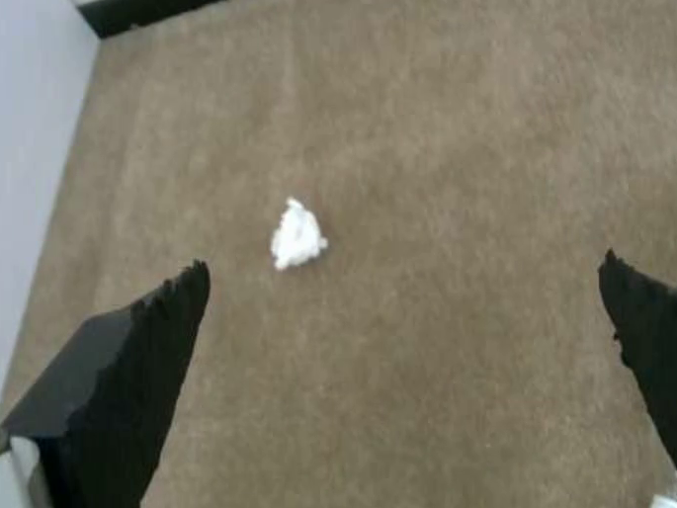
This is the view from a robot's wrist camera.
Operator: Tell me the distance from the camera to pixel (51, 54). (in millimeters) No need to be exact.
Robot: 765mm, roughly.
Operator: Judging from the image, how far is pixel (168, 268) from pixel (158, 392)? (in millimeters) No need to be exact.
Robot: Estimated: 564mm.
Operator: Measure the straight-line distance from pixel (463, 442) to pixel (85, 271). (in millimeters) No need to be exact.
Robot: Close to 530mm.
Operator: If you stretched a string from pixel (542, 418) straight to pixel (51, 54), how long would it be? (in millimeters) No need to be exact.
Robot: 786mm
